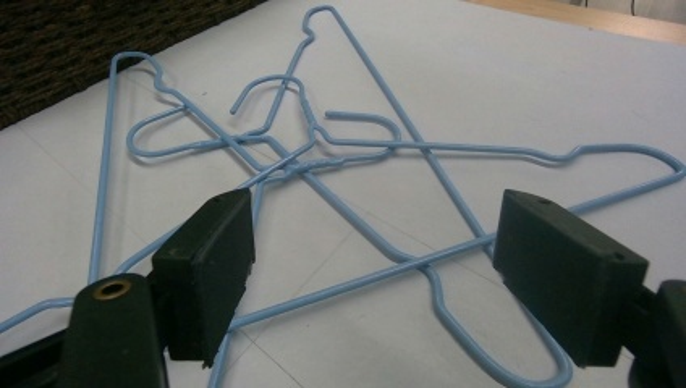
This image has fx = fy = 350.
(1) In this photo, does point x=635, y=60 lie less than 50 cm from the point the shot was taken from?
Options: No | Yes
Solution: Yes
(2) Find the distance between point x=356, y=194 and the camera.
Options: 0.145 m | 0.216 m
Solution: 0.216 m
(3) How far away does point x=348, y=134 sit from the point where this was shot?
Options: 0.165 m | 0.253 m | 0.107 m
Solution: 0.253 m
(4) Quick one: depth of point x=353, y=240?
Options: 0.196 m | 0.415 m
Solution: 0.196 m
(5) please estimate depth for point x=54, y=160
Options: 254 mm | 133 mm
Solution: 254 mm
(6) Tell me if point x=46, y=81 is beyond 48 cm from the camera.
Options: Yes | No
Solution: No
